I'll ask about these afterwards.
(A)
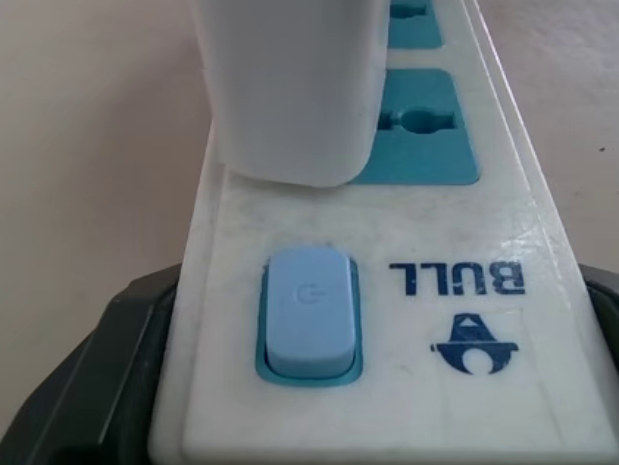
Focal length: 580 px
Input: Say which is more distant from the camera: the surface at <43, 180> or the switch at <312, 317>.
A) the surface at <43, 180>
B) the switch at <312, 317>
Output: A
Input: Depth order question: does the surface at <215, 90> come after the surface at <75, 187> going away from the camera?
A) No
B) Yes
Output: A
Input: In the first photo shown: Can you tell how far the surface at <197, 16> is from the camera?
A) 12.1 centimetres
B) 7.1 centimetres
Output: B
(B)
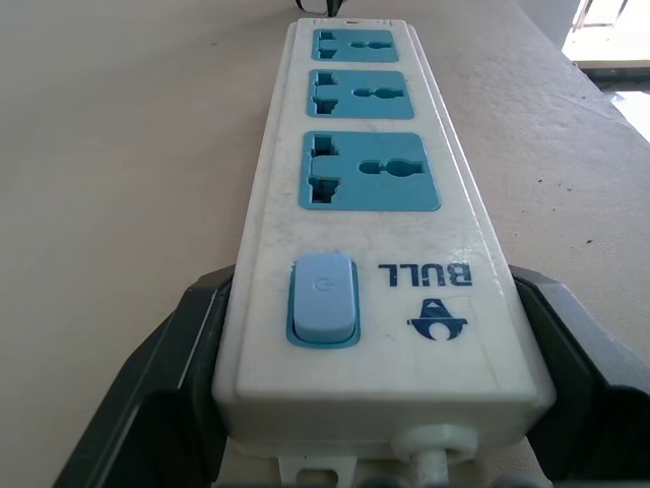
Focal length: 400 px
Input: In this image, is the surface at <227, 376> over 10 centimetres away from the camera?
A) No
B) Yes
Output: A
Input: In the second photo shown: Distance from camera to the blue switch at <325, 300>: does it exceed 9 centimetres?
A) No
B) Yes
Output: A
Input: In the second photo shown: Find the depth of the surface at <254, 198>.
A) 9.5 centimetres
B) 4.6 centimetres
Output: A
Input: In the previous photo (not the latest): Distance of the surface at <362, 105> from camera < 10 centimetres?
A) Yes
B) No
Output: A
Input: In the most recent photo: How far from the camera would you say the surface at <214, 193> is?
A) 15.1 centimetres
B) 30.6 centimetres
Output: A
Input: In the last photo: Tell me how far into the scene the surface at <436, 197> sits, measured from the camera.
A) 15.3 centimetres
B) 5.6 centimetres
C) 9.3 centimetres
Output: C
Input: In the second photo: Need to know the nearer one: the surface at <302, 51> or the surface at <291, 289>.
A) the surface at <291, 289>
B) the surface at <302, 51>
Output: A
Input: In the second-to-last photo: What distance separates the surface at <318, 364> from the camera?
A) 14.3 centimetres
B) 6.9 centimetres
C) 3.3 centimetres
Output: B
